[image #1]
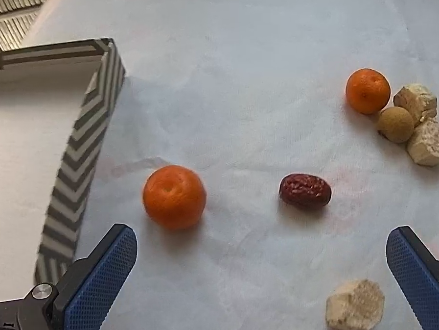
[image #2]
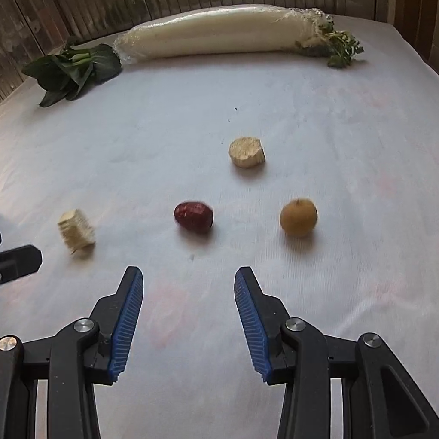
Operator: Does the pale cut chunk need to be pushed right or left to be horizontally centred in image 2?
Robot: Right.
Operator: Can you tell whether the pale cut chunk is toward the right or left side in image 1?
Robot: Right.
